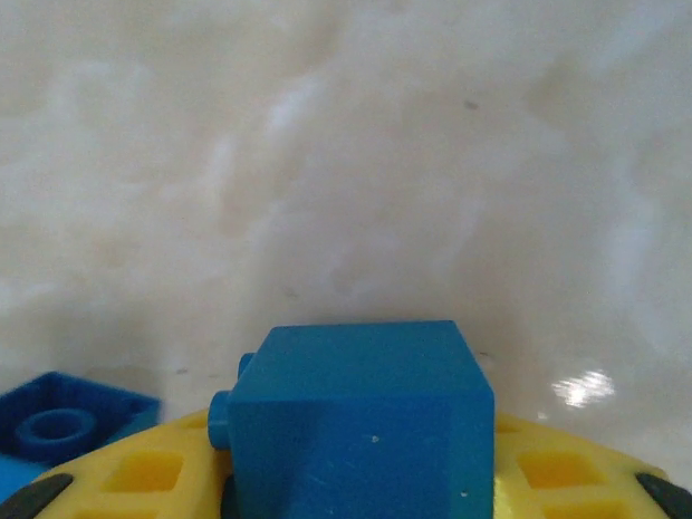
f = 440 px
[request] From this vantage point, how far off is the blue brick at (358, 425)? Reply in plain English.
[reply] Somewhere near 2.6 inches.
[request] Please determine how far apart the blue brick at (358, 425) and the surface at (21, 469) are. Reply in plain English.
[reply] approx 2.4 inches
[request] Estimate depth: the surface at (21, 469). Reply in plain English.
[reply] Approximately 3.0 inches.
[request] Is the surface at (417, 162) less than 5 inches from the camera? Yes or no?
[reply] Yes
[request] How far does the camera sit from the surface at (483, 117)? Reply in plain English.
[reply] The depth is 3.6 inches.
